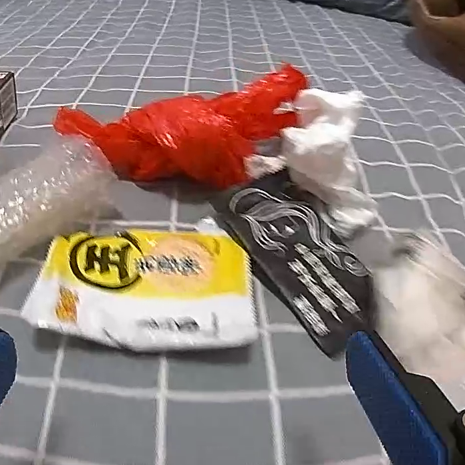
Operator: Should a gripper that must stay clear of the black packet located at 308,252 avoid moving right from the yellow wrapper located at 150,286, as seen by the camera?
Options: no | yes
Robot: yes
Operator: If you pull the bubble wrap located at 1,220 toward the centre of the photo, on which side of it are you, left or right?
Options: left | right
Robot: right
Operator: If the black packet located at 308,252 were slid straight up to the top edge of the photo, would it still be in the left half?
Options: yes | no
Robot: no
